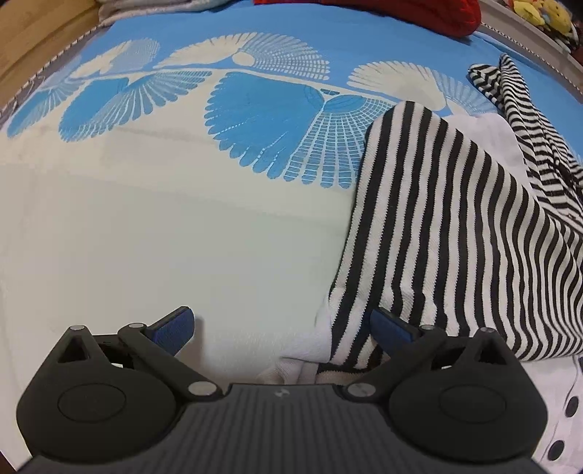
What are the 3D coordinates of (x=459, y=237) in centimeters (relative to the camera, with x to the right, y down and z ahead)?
(13.0, -0.5, 17.1)

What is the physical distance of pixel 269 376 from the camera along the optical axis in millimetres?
156

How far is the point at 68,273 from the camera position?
0.190 metres

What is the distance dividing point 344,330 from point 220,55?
0.421 meters

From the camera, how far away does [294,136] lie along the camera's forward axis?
0.820ft

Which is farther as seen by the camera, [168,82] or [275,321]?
[168,82]

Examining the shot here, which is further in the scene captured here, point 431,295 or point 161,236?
point 161,236

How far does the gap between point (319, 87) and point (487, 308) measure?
0.964 ft

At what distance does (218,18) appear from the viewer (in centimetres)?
45.9

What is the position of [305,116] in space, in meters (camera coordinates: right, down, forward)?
(0.023, -0.134, 0.264)

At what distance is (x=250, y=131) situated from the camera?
25.5cm

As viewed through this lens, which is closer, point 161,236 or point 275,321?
point 275,321

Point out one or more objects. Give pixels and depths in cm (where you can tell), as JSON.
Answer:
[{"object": "red garment", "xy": [418, 11]}, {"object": "black-and-white striped garment", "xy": [448, 233], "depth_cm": 17.3}, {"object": "bedspread", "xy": [182, 226], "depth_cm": 20.7}]

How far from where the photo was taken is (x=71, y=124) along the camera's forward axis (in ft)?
0.978

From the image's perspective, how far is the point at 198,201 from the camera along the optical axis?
0.218 m

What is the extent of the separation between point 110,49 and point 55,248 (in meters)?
0.572

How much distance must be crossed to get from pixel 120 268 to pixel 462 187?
288mm

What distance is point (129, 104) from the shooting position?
11.79 inches
